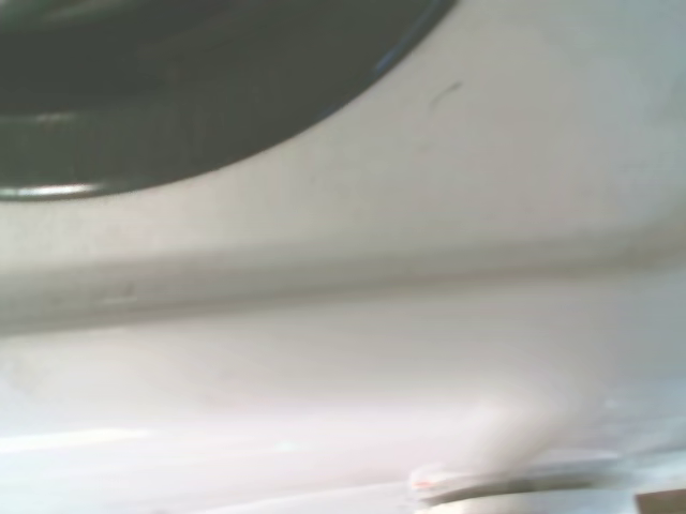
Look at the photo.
Of the spot at 541,483 and the spot at 314,313, which has the smaller depth?
The spot at 314,313 is closest.
I want to know how far the spot at 541,483 is from the spot at 314,313. No need to be exact.
It comes to 71 millimetres.
How far does the camera sit from the spot at 311,154? No need to be exact.
The depth is 112 millimetres.
please estimate depth for the spot at 53,135
No need to be exact.
That's 109 millimetres.
Distance, the spot at 586,420 to the spot at 53,135? No need to be exact.
I get 101 millimetres.
Please give distance of the spot at 200,280 from the spot at 174,303. No need to be exact.
7 millimetres
Estimate depth: the spot at 200,280. No need to be exact.
It's roughly 110 millimetres from the lens.
